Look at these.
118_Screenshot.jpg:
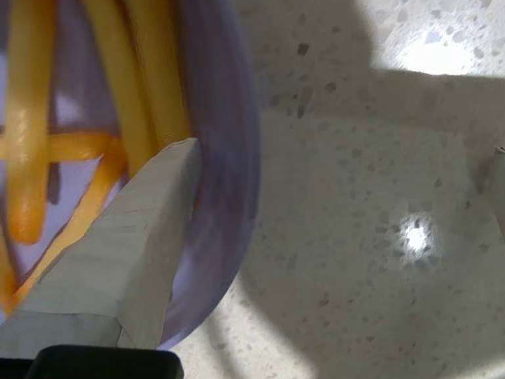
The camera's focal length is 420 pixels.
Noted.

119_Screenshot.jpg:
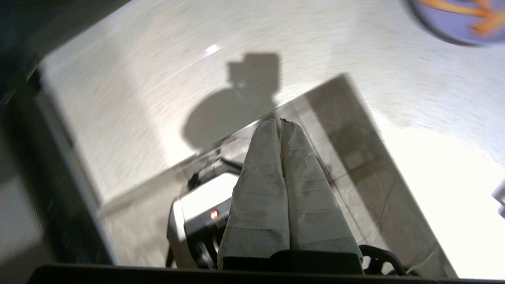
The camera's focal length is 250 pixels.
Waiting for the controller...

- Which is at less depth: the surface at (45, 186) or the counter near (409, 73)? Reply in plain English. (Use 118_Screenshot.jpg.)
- Closer: the counter near (409, 73)
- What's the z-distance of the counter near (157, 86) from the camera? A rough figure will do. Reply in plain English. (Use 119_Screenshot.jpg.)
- About 36 centimeters from the camera.
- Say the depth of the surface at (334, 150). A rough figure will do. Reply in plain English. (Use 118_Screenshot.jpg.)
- The surface at (334, 150) sits about 13 centimeters away.
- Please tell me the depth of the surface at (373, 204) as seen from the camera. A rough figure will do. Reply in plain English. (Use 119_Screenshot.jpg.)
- Around 36 centimeters.
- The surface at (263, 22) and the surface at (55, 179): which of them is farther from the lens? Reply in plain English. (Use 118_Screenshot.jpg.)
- The surface at (55, 179).
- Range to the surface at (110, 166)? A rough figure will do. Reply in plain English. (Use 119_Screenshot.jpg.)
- 37 centimeters or so.
